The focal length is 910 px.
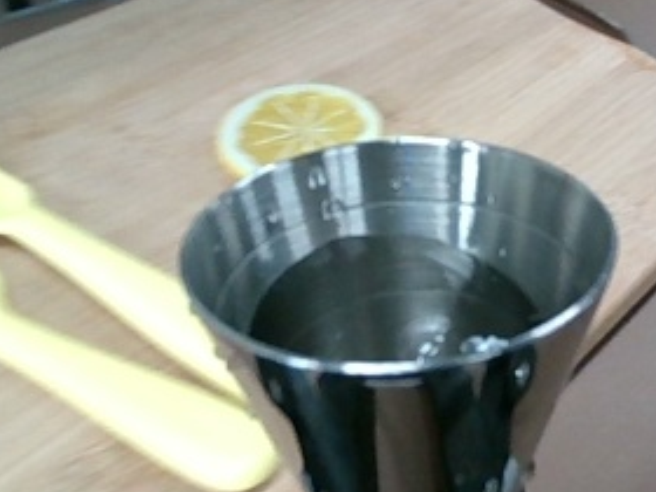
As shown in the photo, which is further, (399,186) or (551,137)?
(551,137)

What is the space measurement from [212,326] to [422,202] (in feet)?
0.133

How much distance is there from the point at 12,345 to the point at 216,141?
0.327 feet

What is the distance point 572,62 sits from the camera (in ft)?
1.258

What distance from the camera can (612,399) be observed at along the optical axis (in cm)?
29.0

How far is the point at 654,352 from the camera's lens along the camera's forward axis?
11.91 inches

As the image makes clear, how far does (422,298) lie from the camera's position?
0.405 feet

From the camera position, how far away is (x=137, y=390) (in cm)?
26.3

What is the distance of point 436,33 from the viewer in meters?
0.393

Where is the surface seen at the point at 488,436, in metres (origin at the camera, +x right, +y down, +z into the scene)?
(0.017, 0.020, 0.094)

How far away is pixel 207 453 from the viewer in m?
0.250

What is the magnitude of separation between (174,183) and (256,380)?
236 mm

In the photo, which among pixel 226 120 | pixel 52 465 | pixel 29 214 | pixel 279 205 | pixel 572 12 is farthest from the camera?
pixel 572 12

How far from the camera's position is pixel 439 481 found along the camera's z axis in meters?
0.097

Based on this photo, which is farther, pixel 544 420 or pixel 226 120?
pixel 226 120

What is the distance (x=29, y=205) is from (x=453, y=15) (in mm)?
200

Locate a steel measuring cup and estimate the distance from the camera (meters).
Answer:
[399,308], 0.124 meters

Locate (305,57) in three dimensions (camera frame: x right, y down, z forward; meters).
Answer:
(-0.009, -0.078, 0.377)
